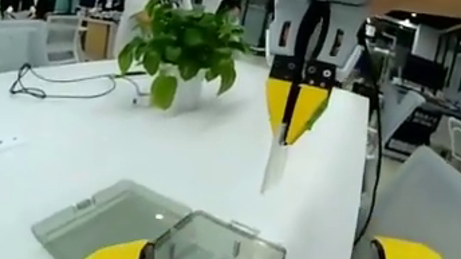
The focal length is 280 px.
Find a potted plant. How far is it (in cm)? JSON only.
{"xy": [186, 47], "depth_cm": 66.1}
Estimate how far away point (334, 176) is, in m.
0.57
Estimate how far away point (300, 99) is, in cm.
20.7
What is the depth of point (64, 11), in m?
2.75
